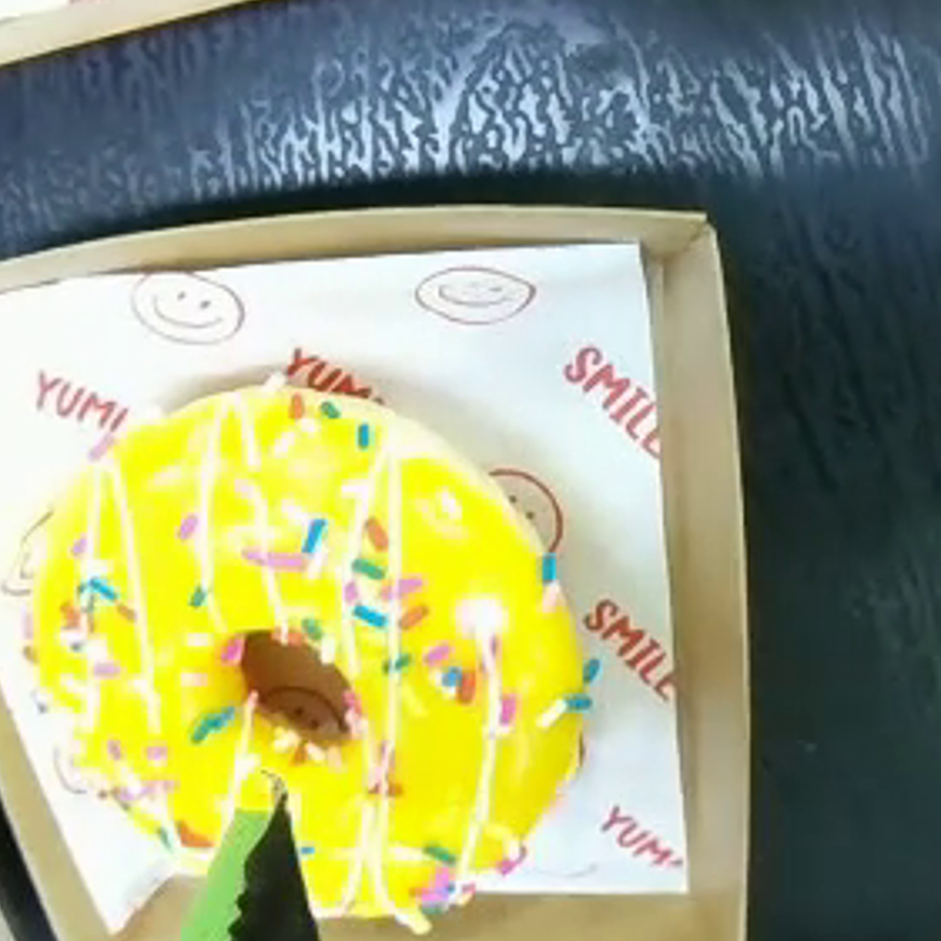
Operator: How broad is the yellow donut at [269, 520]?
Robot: I'd put it at 8.8 centimeters.
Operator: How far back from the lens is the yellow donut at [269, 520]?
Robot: Roughly 17.1 centimeters.
